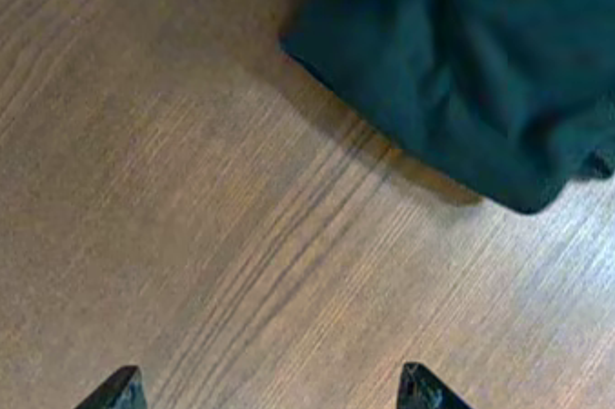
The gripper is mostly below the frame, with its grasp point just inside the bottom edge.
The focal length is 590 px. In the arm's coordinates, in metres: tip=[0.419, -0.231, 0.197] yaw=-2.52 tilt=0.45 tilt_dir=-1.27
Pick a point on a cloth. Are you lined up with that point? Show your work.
Cloth: pixel (506, 60)
Where the gripper would land: (212, 240)
Offset right in the picture ≈ 0.156 m
Offset up in the picture ≈ 0.095 m
Picture right, in the arm's axes = (cos(yaw), sin(yaw)) = (cos(-2.52), sin(-2.52)) = (-0.813, -0.582)
Picture up, in the arm's axes = (-sin(yaw), cos(yaw)) = (0.582, -0.813)
Move = offset right × picture right + offset up × picture up = 0.156 × (-0.813, -0.582) + 0.095 × (0.582, -0.813) = (-0.072, -0.168) m
New position = tip + move = (0.419, -0.231) + (-0.072, -0.168) = (0.347, -0.399) m
Length of the move = √((-0.072)² + (-0.168)²) = 0.183 m
Lined up (within 0.02 m)? 0.183 ≥ 0.02, so no
